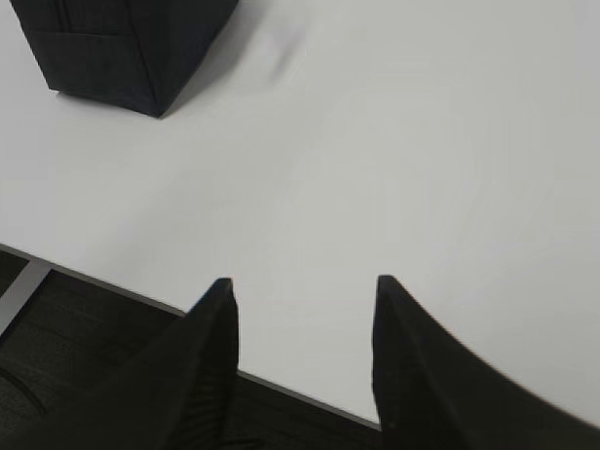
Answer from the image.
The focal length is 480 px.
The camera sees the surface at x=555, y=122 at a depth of 46.7 centimeters.
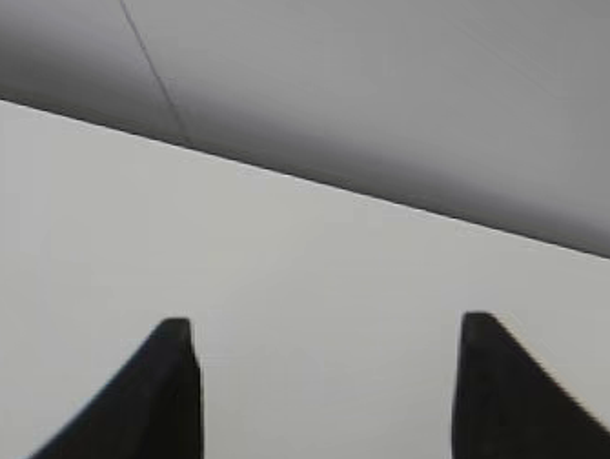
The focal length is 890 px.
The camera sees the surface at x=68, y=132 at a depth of 63.2 centimeters.
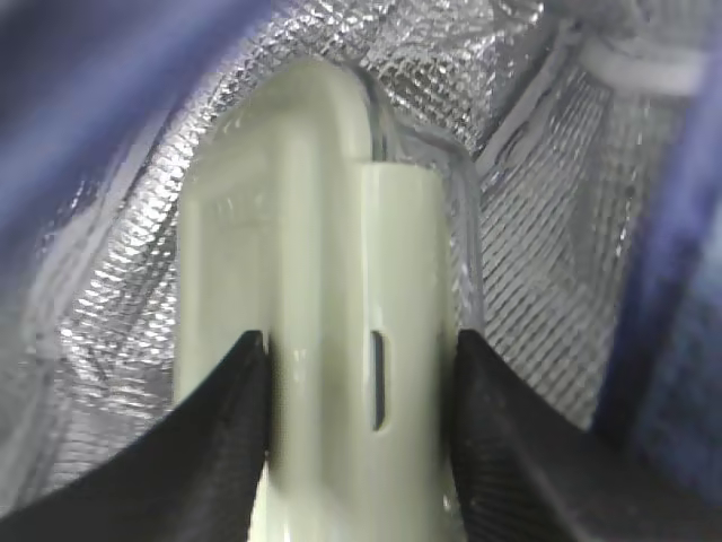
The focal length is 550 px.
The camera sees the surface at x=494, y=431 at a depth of 8.3 centimeters.
